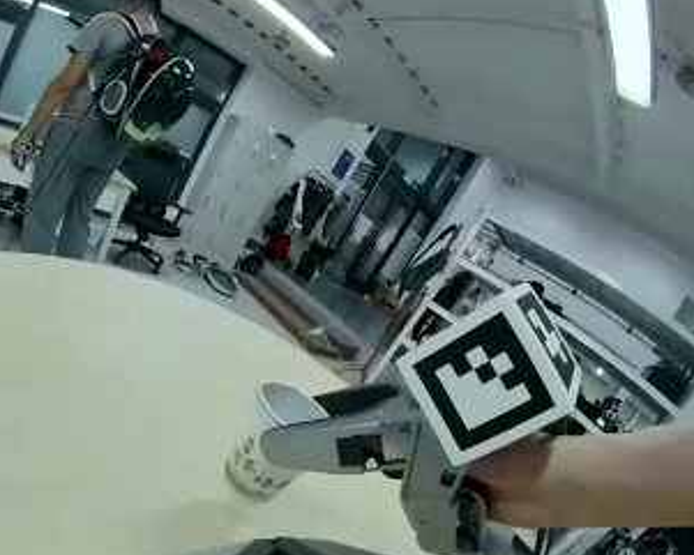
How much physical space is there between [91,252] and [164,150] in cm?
120.1

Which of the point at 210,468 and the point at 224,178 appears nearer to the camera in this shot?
the point at 210,468

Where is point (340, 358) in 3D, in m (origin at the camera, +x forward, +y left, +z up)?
(3.704, 0.058, -0.854)

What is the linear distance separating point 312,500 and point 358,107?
5503 millimetres

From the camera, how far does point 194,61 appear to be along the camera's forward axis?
4320mm

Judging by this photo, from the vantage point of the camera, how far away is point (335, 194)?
6154mm

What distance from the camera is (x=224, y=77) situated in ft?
15.448

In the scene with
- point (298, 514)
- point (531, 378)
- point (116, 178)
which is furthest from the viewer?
point (116, 178)

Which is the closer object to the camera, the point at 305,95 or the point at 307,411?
the point at 307,411

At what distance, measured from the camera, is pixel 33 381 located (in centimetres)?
26.5

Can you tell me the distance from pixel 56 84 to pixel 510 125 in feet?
12.214

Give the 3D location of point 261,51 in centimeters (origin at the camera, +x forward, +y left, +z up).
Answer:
(462.4, 102.4, 318.7)

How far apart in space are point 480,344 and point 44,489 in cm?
32.7

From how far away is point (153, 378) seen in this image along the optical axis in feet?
1.308

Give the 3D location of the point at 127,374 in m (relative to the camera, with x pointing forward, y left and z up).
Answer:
(0.376, 0.277, -0.113)

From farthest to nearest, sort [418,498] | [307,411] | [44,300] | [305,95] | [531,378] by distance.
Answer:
[305,95] > [44,300] > [307,411] > [418,498] > [531,378]

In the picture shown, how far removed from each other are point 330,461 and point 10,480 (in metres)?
0.257

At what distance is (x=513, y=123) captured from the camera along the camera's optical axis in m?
3.470

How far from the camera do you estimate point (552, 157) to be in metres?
3.338

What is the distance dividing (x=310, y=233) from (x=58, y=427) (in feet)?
18.876

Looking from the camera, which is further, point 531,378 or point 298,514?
point 298,514

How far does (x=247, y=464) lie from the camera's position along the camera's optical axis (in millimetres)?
256

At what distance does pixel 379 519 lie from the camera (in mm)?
399
